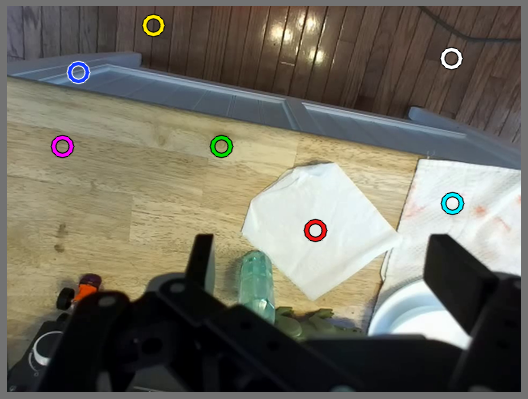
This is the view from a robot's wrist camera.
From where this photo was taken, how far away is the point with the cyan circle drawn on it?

19 inches

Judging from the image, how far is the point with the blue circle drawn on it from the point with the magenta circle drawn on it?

12 inches

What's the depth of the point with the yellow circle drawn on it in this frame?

49 inches

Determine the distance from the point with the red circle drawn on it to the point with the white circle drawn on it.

44 inches

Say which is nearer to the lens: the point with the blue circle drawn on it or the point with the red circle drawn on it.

the point with the red circle drawn on it

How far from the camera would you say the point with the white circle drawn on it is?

52 inches

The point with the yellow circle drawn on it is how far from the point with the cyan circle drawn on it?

44 inches

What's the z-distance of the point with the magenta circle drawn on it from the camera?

17 inches

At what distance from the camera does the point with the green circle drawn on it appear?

17 inches

